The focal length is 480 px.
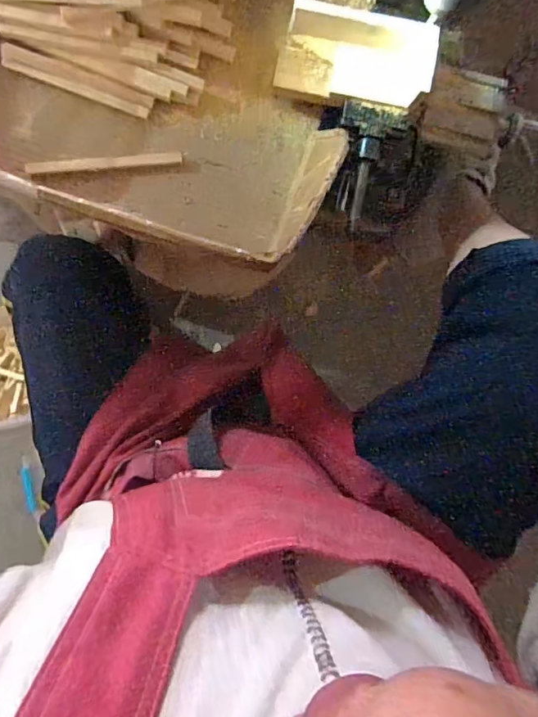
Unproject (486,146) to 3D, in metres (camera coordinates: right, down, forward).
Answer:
(0.252, -0.252, 0.556)

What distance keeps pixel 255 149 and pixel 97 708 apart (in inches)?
18.74

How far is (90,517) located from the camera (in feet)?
1.010

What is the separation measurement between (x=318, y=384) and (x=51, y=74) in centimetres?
43.6

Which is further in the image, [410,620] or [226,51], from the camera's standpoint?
[226,51]

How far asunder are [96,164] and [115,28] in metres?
0.133

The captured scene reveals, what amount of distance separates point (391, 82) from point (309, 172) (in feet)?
0.377

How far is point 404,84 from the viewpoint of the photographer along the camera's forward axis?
45.1 cm

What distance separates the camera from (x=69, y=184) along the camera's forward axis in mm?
471

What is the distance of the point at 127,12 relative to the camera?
43.2 centimetres

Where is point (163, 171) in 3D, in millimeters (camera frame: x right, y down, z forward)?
(-114, -201, 482)

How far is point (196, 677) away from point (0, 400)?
0.814m

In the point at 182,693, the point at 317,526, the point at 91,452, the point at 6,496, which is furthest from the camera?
the point at 6,496

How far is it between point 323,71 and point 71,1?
0.257 m

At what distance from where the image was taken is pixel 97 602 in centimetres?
21.9

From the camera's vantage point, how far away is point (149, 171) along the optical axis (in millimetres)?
480

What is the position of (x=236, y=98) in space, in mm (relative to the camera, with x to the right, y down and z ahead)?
(-38, -286, 491)

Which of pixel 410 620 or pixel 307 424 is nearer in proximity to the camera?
pixel 410 620

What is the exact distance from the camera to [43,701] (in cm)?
18.0

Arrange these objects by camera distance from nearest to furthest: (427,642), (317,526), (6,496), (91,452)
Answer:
1. (427,642)
2. (317,526)
3. (91,452)
4. (6,496)

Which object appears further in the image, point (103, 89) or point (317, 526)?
point (103, 89)

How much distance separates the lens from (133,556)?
0.251 m

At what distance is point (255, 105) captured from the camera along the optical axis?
496mm
